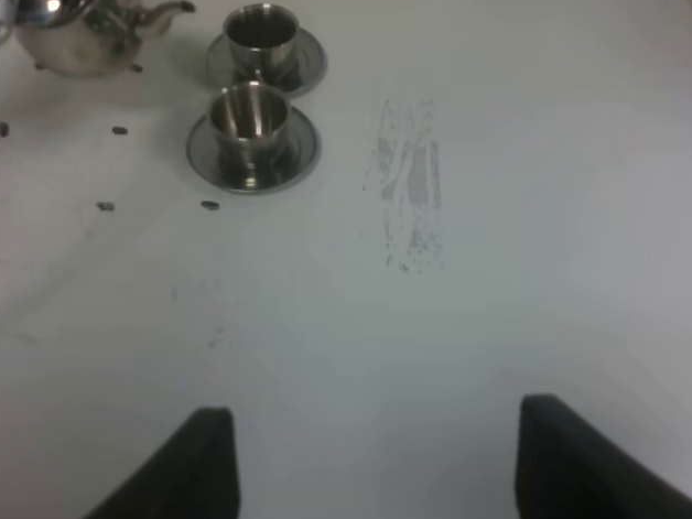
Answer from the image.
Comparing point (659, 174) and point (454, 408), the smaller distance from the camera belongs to point (454, 408).
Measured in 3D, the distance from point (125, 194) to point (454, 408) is 267 mm.
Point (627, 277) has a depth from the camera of 437 mm.
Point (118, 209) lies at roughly 463 mm from the camera.
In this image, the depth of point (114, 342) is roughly 403 mm.
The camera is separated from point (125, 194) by 471 mm.
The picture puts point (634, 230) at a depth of 459 mm.
